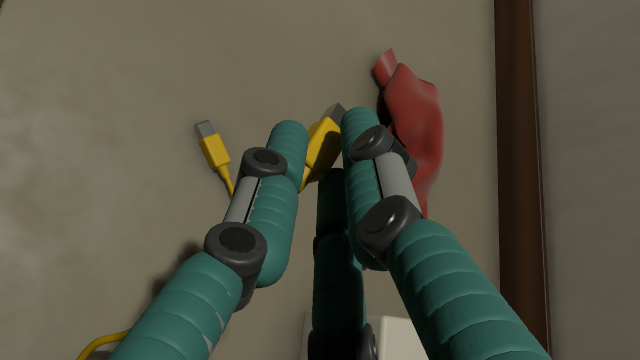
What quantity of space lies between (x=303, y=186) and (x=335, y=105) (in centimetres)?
4.3

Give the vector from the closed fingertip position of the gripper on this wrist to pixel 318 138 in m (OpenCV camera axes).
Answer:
(-0.004, -0.010, 0.011)

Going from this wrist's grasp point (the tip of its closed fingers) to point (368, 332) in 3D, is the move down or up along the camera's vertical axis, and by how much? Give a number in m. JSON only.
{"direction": "down", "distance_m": 0.049}

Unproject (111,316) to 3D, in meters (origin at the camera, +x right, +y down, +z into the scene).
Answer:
(-0.140, 0.091, 0.283)

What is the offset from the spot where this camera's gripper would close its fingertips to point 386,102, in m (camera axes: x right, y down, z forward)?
(0.069, -0.077, 0.294)

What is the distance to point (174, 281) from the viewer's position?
3.44 inches

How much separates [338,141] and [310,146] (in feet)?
0.05

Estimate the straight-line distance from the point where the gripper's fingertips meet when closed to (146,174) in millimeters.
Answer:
198

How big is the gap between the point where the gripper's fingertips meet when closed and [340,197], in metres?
0.01

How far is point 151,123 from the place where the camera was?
324mm

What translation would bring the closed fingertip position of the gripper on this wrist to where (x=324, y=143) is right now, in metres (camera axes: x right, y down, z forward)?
(-0.001, -0.008, 0.012)

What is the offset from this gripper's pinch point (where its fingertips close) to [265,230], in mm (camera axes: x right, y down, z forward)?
(-17, 20, -60)

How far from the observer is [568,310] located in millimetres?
498

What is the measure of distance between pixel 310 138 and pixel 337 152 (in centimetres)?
1.4

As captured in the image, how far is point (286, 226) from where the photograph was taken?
0.375ft

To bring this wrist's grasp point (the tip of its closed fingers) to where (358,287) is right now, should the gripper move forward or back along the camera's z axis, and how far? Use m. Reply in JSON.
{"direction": "back", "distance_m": 0.041}

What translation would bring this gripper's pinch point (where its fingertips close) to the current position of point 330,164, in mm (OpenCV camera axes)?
(1, 1, 12)

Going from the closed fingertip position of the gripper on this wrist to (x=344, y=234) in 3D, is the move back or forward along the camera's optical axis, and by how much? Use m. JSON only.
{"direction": "back", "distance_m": 0.023}

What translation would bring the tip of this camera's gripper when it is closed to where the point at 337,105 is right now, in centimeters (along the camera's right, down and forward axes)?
(0.5, -2.6, 2.4)

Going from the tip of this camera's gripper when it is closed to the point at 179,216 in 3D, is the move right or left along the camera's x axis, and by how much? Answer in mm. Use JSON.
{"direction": "left", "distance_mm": 111}
